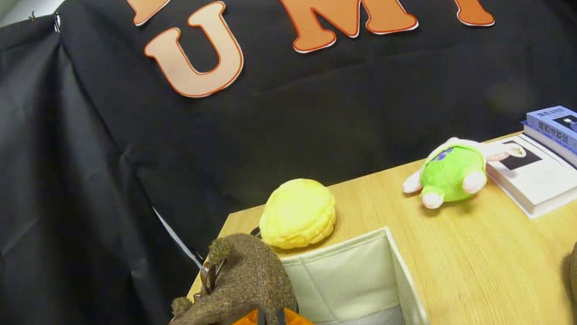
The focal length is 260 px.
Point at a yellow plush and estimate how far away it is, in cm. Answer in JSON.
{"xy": [299, 216], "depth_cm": 48.1}
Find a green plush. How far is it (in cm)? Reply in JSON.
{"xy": [448, 180], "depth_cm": 38.5}
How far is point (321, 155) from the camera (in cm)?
76.7
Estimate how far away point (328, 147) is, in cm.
74.7
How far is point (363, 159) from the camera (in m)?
0.745
